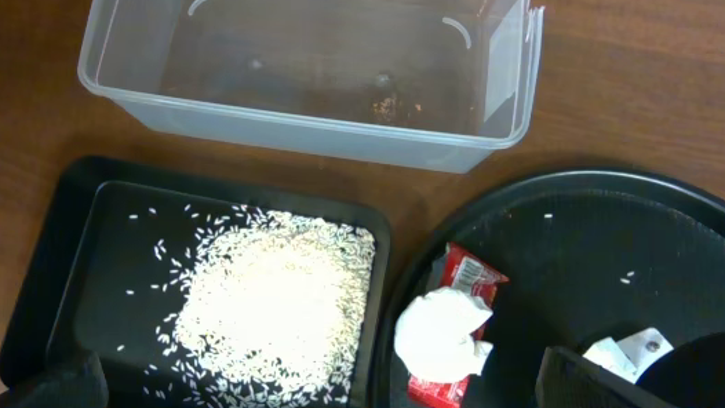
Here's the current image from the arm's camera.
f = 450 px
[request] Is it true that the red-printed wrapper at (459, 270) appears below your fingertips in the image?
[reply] no
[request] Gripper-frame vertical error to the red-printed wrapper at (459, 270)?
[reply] down: 4.8 in
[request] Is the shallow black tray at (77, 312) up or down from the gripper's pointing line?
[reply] down
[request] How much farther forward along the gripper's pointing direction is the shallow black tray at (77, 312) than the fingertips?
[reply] about 8.9 in
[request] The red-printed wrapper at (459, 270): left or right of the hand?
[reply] right
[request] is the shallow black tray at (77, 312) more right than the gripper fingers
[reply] no
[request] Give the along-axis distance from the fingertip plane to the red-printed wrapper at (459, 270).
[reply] about 8.8 in
